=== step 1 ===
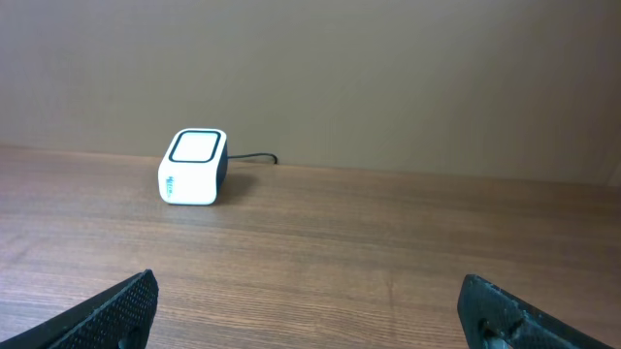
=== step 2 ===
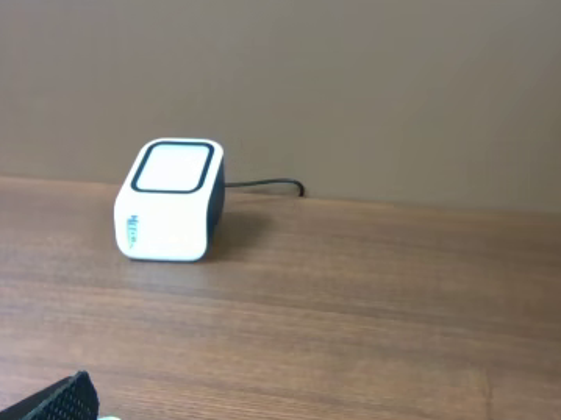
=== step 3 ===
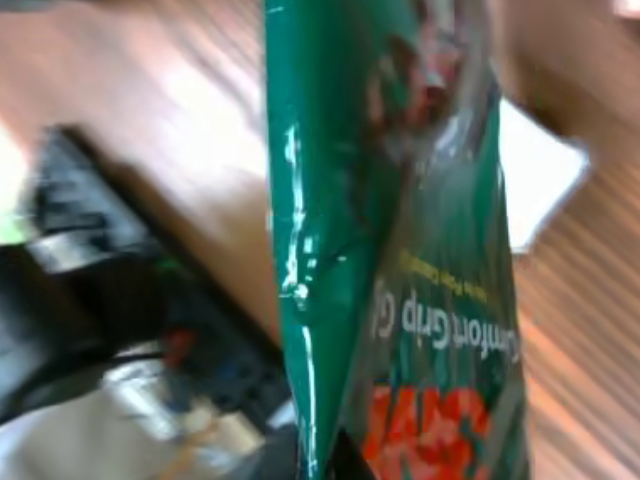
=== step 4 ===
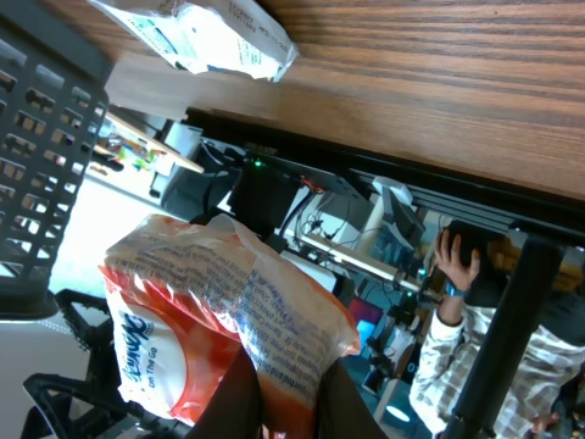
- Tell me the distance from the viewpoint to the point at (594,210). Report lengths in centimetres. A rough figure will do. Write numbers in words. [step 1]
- fifty-one centimetres
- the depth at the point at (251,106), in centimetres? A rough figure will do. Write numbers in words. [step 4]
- thirty-five centimetres
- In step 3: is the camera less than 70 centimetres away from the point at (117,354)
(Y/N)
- Y
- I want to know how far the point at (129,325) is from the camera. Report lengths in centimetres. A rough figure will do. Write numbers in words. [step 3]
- thirty centimetres
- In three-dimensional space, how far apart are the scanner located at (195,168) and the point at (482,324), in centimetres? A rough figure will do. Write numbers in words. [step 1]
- forty-five centimetres
